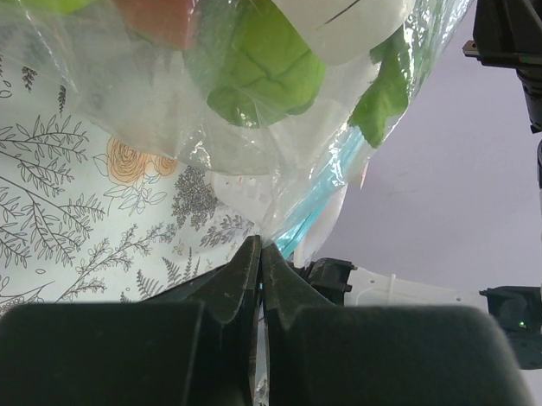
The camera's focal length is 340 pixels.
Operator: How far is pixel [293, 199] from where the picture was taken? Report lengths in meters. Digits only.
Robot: 0.156
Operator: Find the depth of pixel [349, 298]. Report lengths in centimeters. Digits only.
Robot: 52.1
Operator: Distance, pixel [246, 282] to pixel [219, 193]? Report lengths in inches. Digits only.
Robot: 9.1
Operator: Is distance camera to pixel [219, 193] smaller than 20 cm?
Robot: No.
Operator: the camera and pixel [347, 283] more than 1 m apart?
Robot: No.
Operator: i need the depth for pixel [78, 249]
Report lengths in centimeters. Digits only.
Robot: 19.1
